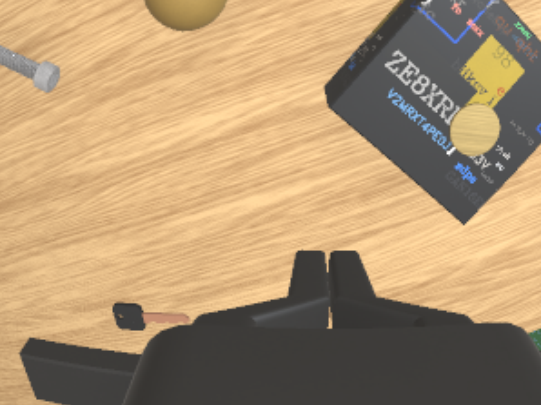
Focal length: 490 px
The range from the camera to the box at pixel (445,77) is 0.185 meters.
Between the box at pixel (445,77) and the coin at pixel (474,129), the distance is 0.026 meters.
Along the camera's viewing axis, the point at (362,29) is 0.224 meters out.
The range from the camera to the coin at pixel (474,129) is 0.191 meters.
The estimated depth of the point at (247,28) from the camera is 0.227 meters.
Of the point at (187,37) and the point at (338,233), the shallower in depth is the point at (187,37).
